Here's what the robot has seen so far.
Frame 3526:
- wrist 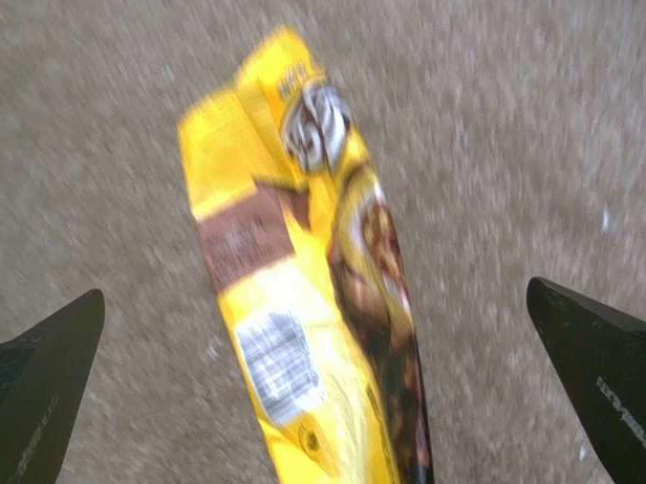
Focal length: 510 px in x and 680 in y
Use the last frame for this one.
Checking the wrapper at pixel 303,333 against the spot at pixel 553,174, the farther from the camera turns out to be the spot at pixel 553,174.
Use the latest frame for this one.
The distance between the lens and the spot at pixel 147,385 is 7.7 in.
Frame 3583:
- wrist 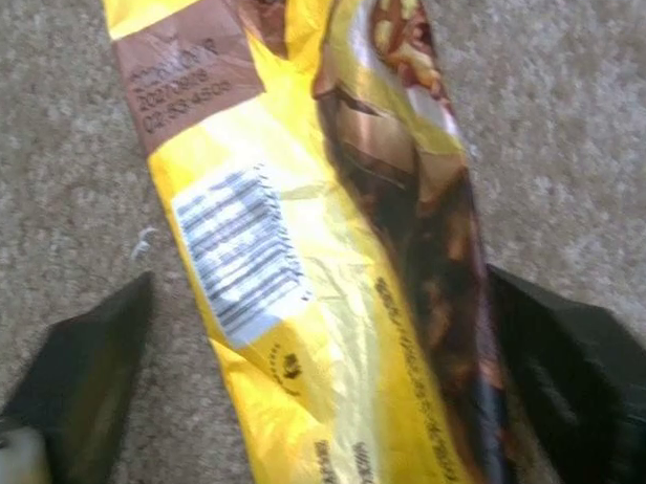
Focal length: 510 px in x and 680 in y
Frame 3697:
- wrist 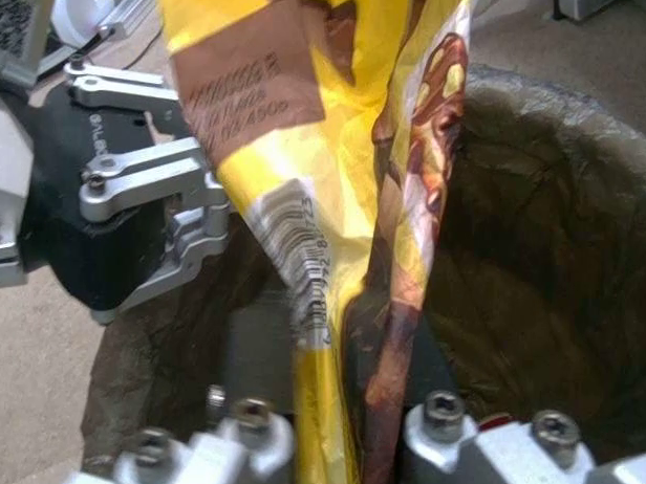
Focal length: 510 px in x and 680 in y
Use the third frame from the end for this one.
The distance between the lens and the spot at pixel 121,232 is 8.2 in.
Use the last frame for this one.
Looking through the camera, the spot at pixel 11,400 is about 33.7 in away.
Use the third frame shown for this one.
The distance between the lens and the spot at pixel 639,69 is 33.3 in.
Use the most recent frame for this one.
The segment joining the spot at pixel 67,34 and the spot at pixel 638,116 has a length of 63.5 in.
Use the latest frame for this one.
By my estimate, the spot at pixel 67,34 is 65.0 in from the camera.
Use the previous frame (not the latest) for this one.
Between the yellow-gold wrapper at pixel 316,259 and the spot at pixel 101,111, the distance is 2.9 in.
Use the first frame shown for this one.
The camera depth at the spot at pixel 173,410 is 7.6 in.
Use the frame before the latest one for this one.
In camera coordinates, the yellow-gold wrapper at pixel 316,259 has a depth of 4.5 in.
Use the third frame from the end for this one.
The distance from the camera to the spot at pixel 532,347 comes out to 7.8 in.
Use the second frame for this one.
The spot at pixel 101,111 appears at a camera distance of 5.5 in.
